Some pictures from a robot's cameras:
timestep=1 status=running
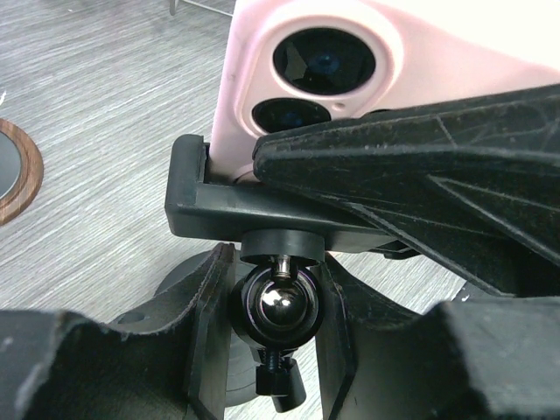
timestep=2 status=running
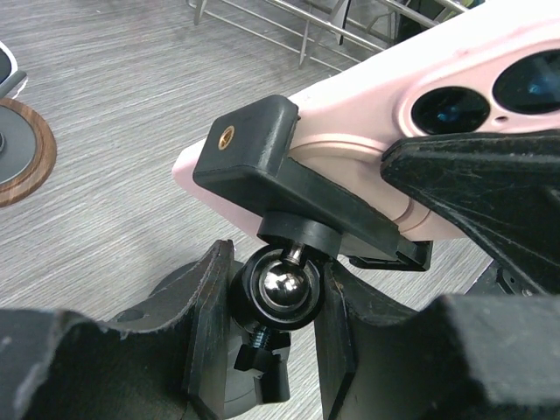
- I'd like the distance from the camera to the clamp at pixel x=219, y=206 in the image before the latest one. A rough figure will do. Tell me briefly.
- Roughly 9 centimetres from the viewpoint.
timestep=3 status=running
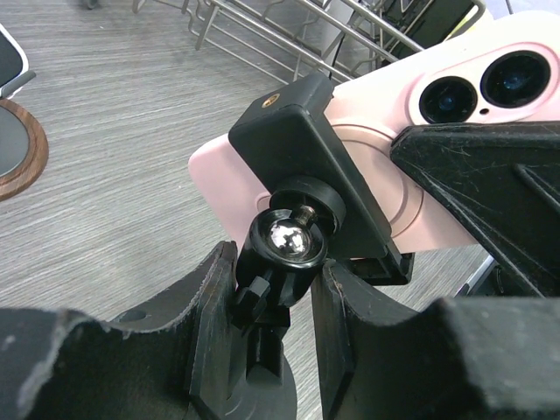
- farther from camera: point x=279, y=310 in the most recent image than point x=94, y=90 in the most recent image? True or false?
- false
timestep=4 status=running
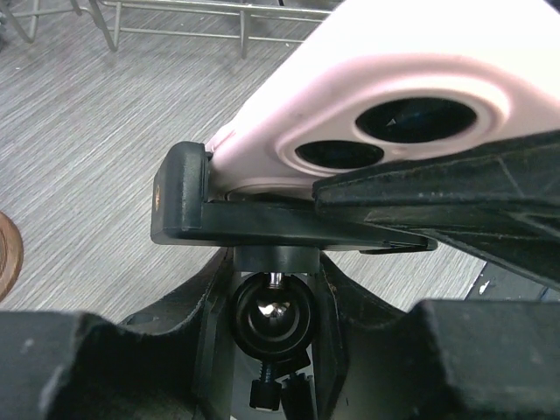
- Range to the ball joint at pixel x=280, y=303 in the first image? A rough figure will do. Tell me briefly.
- Somewhere near 11 centimetres.
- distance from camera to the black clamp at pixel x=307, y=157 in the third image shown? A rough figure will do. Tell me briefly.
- I'd estimate 12 centimetres.
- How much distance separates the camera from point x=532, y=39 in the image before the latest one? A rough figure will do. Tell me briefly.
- That's 9 centimetres.
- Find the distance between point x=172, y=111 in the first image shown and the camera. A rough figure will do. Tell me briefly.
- The camera is 31 centimetres from point x=172, y=111 in the first image shown.
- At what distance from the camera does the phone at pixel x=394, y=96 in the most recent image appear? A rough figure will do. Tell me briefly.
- The depth is 4 centimetres.
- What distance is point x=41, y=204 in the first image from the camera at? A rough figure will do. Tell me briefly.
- 25 centimetres, roughly.
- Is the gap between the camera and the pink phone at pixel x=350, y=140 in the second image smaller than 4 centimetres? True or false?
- false
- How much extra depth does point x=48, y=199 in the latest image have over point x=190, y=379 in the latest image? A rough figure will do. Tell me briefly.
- 21 centimetres farther.
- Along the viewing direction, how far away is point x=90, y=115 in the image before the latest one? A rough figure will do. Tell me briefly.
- About 29 centimetres from the camera.
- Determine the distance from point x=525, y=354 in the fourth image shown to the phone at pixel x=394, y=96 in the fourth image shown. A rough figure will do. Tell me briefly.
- About 3 centimetres.
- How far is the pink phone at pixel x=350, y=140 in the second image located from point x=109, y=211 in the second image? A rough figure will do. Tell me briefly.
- Looks like 23 centimetres.
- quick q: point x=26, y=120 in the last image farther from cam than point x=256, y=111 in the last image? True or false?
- true
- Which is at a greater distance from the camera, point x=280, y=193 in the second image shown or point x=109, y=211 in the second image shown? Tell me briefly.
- The more distant is point x=109, y=211 in the second image shown.
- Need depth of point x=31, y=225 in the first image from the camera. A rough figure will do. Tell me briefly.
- Somewhere near 24 centimetres.
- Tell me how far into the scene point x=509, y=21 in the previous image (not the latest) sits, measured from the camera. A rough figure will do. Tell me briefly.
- Approximately 9 centimetres.
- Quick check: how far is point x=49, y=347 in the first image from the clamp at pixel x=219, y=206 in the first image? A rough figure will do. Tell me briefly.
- approx 6 centimetres
